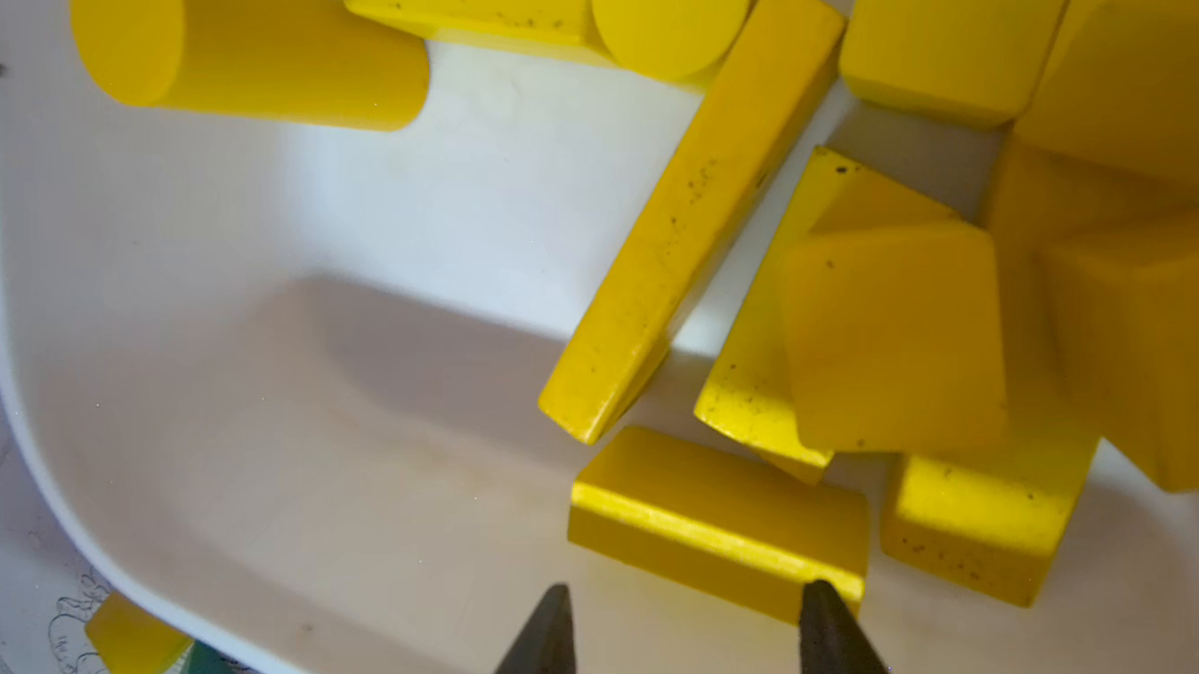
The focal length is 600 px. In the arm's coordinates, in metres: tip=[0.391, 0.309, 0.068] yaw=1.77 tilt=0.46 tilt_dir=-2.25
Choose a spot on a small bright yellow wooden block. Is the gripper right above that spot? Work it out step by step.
Small bright yellow wooden block: pixel (680, 509)
Spot straight below the gripper: (725, 544)
Offset right in the image ≈ -0.009 m
Offset up in the image ≈ 0.005 m
Image right, in the arm's axes = (cos(yaw), sin(yaw)) = (cos(1.77), sin(1.77)) = (-0.198, 0.980)
Image up, in the arm's axes = (-sin(yaw), cos(yaw)) = (-0.980, -0.198)
Move = offset right * image right + offset up * image up = -0.009 * (-0.198, 0.980) + 0.005 * (-0.980, -0.198) = (-0.003, -0.010) m
Target = tip + move = (0.391, 0.309) + (-0.003, -0.010) = (0.388, 0.299) m
Distance to move = sqrt((-0.003)^2 + (-0.010)^2) = 0.010 m
Lined up (within 0.02 m)? 0.010 < 0.02, so yes
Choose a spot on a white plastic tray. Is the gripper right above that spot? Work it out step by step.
White plastic tray: pixel (282, 308)
Spot straight below the gripper: (725, 544)
Offset right in the image ≈ -0.136 m
Offset up in the image ≈ 0.032 m
Image right, in the arm's axes = (cos(yaw), sin(yaw)) = (cos(1.77), sin(1.77)) = (-0.198, 0.980)
Image up, in the arm's axes = (-sin(yaw), cos(yaw)) = (-0.980, -0.198)
Move = offset right * image right + offset up * image up = -0.136 * (-0.198, 0.980) + 0.032 * (-0.980, -0.198) = (-0.004, -0.140) m
Target = tip + move = (0.391, 0.309) + (-0.004, -0.140) = (0.387, 0.169) m
Distance to move = sqrt((-0.004)^2 + (-0.140)^2) = 0.140 m
Lined up (within 0.02 m)? 0.140 >= 0.02, so no
